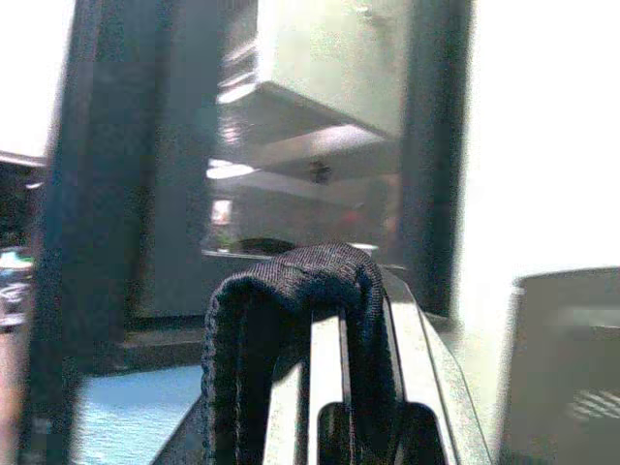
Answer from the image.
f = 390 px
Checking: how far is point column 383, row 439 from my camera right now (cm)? 7cm
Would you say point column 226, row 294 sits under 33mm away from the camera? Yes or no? no
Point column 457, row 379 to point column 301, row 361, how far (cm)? 3cm
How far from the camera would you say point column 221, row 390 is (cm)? 8cm
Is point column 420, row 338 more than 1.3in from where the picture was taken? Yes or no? yes
